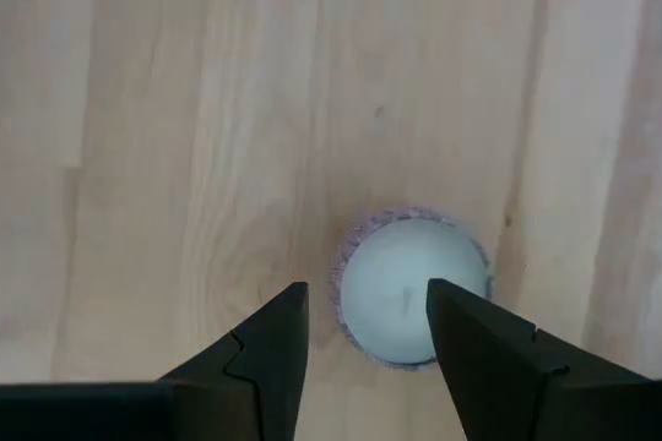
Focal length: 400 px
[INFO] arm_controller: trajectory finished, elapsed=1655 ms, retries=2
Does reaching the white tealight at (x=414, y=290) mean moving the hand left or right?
right

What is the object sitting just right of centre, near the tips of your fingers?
It's a white tealight candle.

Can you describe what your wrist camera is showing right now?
I'm looking down at a pale wooden surface with visible grain and a few small knots. A white tealight candle with a purplish rim sits on it, and my two dark gripper fingers reach in from the bottom of the view.

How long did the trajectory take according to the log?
1655 ms

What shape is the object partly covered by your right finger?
Round, like a disc.

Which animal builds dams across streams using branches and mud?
Beavers build dams across streams using branches and mud.

